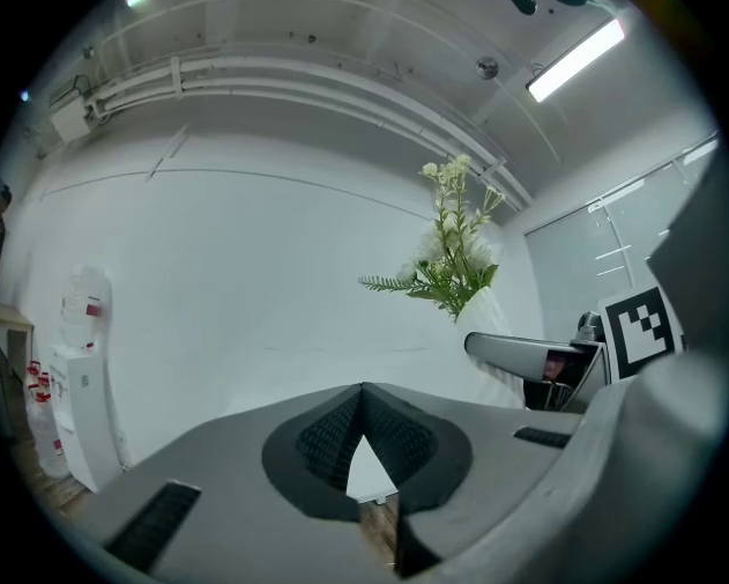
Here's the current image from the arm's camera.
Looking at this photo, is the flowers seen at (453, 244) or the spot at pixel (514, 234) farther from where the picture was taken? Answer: Probably the spot at pixel (514, 234).
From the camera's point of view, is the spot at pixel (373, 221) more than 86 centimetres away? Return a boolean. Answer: True
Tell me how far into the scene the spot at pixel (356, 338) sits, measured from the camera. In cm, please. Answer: 106.9 centimetres, roughly.
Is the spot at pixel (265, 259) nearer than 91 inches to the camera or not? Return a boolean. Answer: True
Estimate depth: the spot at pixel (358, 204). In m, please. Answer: 1.330 metres or so.
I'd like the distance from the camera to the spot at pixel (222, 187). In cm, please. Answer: I'd say 95.0 centimetres.
